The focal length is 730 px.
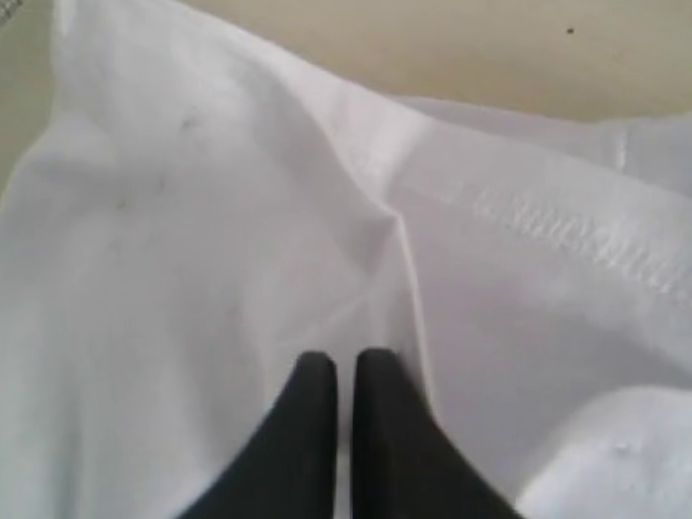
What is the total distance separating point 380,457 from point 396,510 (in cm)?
1.1

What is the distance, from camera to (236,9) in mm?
245

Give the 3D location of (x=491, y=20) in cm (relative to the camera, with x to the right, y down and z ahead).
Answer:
(4.2, -6.9, 20.6)

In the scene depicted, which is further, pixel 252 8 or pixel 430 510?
pixel 252 8

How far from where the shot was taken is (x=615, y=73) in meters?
0.19

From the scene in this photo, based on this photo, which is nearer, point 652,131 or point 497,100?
point 652,131

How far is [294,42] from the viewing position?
0.756 ft

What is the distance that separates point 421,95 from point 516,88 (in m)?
0.03

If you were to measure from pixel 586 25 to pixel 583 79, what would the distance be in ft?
0.06

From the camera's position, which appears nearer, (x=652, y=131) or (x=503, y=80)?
(x=652, y=131)

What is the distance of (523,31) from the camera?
201mm

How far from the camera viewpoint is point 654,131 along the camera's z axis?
144 millimetres

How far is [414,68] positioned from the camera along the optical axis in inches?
8.25

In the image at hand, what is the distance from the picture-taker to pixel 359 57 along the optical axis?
0.22 m

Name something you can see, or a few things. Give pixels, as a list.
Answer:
- shirt (215, 208)

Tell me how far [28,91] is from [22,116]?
11 millimetres

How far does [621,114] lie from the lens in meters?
0.18

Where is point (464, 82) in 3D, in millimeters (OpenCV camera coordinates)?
(33, -50, 201)
